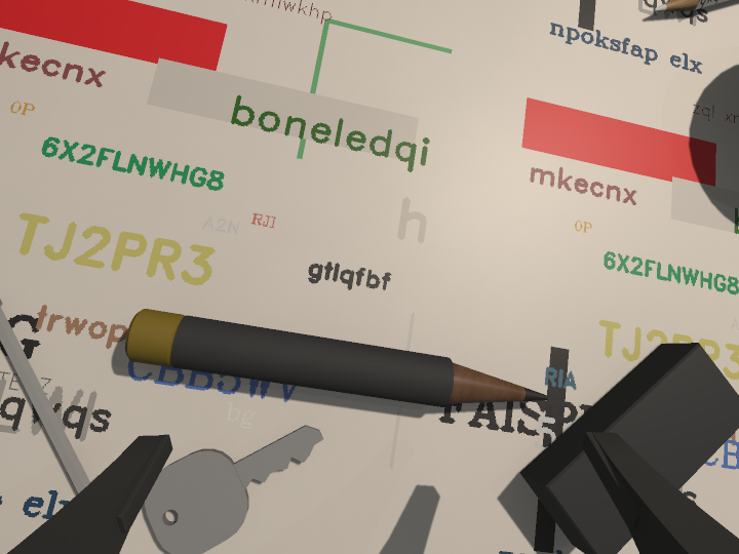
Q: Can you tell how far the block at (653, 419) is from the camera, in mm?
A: ~131 mm.
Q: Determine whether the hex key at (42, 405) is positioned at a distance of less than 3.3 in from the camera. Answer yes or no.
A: No.
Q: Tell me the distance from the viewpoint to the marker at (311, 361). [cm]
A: ~12.1 cm.
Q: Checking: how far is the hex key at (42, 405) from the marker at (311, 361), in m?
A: ~0.072 m.
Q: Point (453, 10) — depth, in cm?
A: ~16.2 cm.
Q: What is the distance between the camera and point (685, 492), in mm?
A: ~146 mm.
